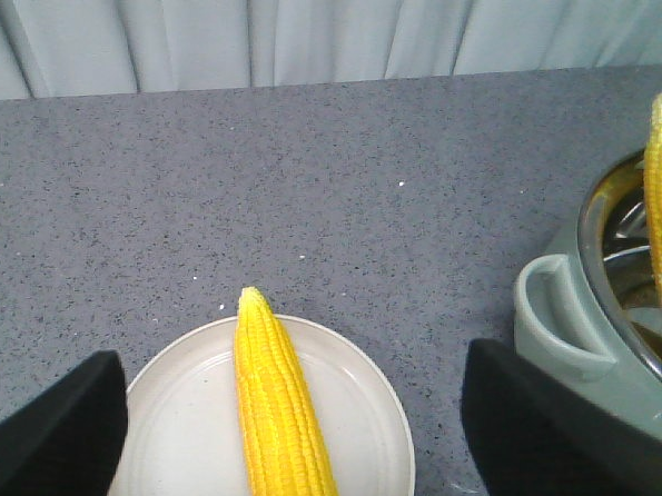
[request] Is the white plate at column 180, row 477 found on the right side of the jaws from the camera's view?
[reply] no
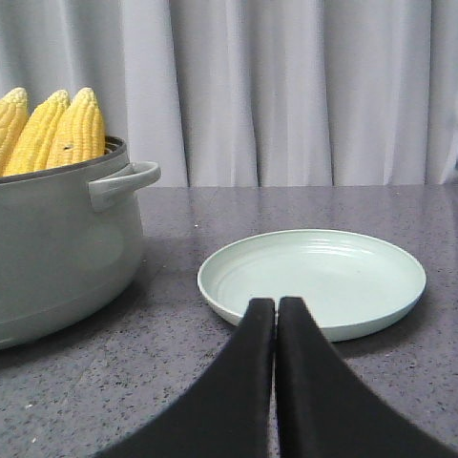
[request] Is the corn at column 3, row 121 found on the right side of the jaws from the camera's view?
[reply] no
